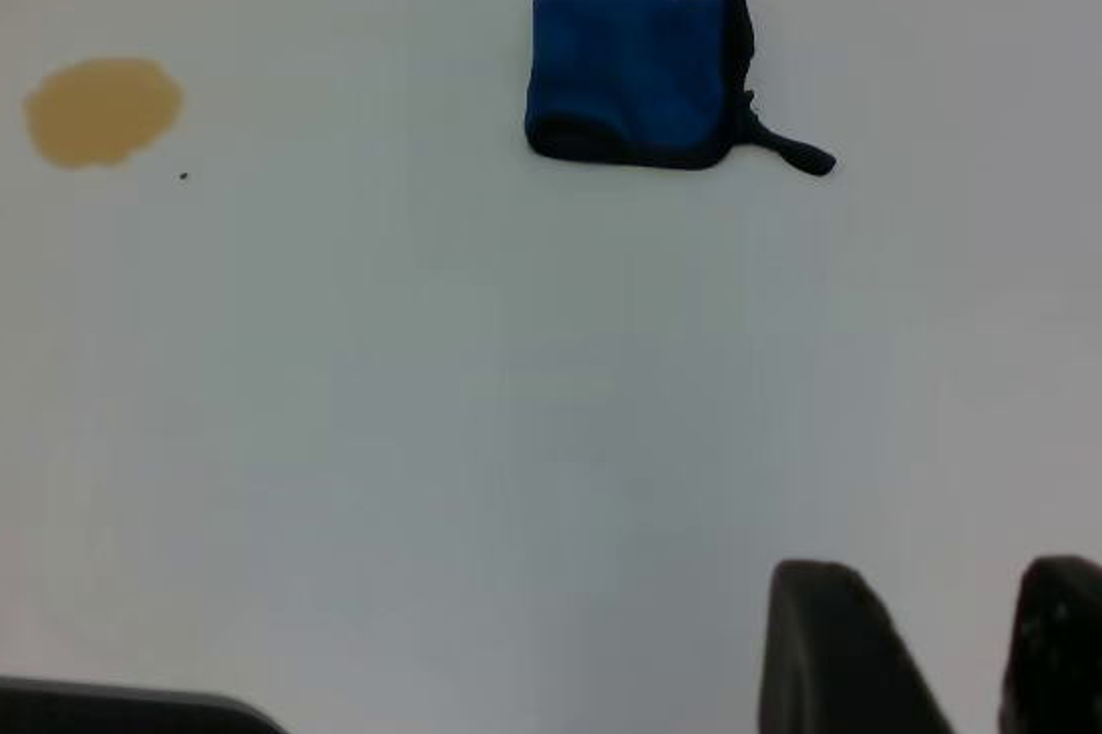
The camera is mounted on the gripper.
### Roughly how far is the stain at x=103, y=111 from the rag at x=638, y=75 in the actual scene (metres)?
0.269 m.

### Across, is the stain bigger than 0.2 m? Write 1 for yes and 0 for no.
0

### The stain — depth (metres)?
0.620 m.

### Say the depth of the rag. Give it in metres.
0.612 m.

